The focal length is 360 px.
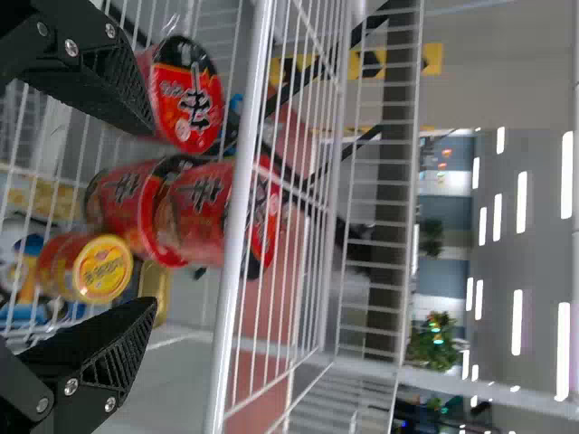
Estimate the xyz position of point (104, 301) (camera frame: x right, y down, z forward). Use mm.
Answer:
(-202, 93, 379)

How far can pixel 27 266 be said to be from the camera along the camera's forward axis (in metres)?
0.469

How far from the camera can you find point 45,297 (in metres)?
0.482

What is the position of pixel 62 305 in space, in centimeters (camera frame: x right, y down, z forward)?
(-32.7, 12.8, 50.1)

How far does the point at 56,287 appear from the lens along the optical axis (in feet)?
1.200

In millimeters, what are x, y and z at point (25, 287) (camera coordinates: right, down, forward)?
(-351, 95, 462)

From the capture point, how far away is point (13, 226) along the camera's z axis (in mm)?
466

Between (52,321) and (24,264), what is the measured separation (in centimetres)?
8.6

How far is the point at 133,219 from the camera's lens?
0.385 meters

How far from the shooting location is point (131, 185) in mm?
397

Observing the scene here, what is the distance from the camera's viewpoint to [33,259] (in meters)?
0.478

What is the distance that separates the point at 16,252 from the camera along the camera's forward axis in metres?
0.462

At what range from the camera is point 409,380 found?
405mm

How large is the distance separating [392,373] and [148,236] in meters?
0.319
